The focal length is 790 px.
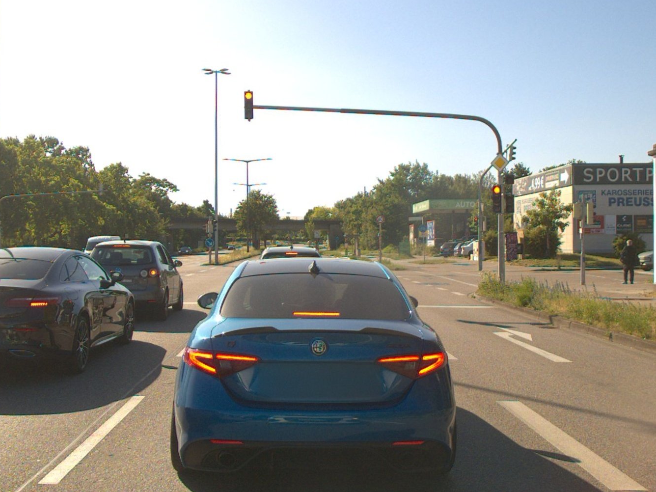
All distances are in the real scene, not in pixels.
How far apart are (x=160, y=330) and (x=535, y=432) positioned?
891cm

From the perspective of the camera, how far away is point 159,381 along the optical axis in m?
9.01

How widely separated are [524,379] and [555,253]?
48017 millimetres

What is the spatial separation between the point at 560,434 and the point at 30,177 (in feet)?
232

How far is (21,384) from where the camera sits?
27.6 feet

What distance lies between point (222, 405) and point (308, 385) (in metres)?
0.51

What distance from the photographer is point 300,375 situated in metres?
4.57

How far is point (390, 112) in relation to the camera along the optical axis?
81.3 ft

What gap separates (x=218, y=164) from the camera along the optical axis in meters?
61.1

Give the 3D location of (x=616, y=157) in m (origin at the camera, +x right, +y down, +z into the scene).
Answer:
(20.27, -5.93, 55.94)

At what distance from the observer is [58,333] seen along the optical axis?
870 cm

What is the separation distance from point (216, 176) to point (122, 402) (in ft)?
178

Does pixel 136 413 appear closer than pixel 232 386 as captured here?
No

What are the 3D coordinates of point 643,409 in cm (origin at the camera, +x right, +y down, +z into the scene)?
(309, 153, 781)

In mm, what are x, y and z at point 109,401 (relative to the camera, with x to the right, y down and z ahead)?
(-2151, 1465, 7786)

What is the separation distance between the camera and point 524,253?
56.1m

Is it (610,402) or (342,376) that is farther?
(610,402)

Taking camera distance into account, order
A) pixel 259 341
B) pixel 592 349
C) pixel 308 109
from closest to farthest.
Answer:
pixel 259 341
pixel 592 349
pixel 308 109

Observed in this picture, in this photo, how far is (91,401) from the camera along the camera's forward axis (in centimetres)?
774

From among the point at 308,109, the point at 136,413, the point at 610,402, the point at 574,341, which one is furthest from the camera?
the point at 308,109

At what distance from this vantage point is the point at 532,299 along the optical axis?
1973 cm

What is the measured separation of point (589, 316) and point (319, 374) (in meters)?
12.3

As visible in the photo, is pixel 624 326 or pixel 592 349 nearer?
pixel 592 349
